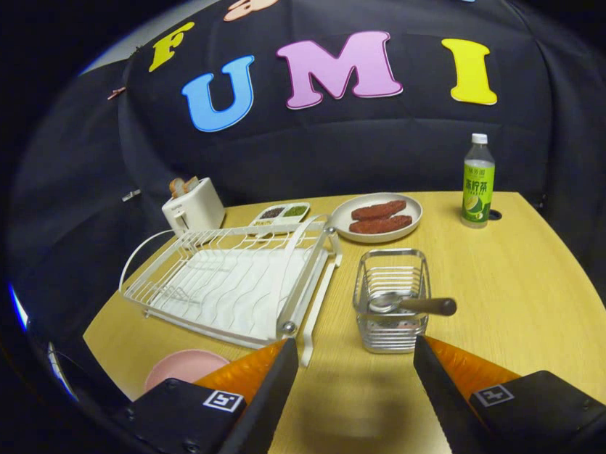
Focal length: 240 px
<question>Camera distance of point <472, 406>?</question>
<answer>4.3 centimeters from the camera.</answer>
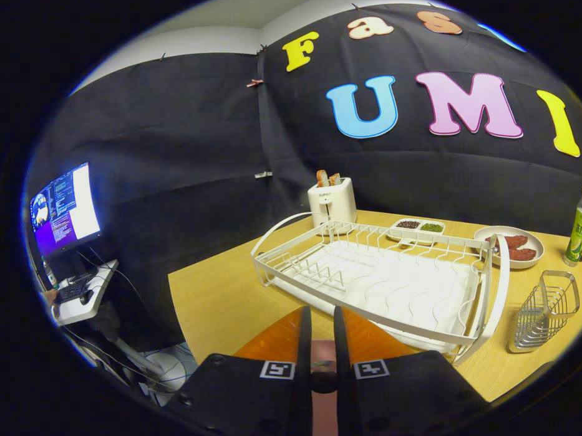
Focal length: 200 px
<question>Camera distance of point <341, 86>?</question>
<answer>68.1 centimeters from the camera.</answer>
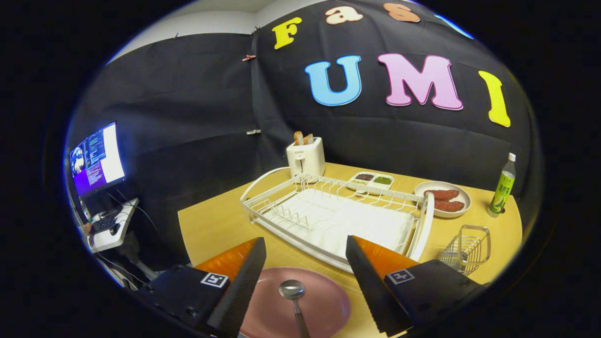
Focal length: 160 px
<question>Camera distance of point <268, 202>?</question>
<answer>50.4 centimeters from the camera.</answer>
